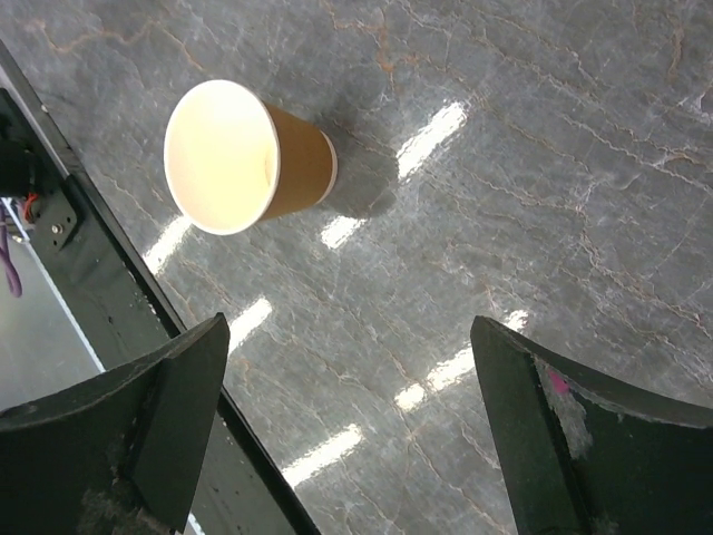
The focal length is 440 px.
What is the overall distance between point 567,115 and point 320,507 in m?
0.360

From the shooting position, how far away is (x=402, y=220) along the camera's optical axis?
1.002 feet

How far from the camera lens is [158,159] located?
40.5 cm

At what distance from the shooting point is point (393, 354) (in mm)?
325

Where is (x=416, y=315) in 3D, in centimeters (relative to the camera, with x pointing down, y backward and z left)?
(3.4, -31.2, -4.4)

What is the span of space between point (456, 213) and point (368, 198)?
0.213 ft

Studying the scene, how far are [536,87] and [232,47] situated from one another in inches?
9.33

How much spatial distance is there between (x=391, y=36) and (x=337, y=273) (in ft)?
0.559

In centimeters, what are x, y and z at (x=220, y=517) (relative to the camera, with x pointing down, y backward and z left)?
(25.2, -43.6, 13.6)

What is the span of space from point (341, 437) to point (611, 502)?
1.014ft

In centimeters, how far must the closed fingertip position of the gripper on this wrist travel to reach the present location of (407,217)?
16.9

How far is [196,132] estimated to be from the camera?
0.894 feet

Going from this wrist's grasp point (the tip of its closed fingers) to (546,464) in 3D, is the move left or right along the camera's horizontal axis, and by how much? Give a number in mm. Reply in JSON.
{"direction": "right", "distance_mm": 44}

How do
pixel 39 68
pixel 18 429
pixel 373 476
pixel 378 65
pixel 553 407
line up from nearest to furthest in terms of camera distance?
pixel 18 429, pixel 553 407, pixel 378 65, pixel 373 476, pixel 39 68

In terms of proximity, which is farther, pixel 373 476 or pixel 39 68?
pixel 39 68

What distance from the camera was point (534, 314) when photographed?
276mm

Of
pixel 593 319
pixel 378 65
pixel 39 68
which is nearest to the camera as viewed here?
pixel 593 319

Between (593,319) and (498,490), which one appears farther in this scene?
(498,490)

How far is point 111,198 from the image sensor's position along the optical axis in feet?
1.453

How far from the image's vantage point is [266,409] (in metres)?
0.390

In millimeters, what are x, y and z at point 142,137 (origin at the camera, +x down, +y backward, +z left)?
(-124, -411, 202)

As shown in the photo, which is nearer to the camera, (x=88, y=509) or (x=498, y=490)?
(x=88, y=509)

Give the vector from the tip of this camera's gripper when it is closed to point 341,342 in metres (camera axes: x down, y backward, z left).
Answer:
(0.038, -0.195, 0.008)

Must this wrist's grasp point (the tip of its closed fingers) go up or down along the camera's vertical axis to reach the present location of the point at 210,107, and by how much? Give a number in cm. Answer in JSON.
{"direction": "up", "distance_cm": 11.9}

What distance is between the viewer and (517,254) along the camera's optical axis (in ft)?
0.901

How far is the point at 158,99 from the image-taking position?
39.3 cm

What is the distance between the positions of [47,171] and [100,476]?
50.6 cm
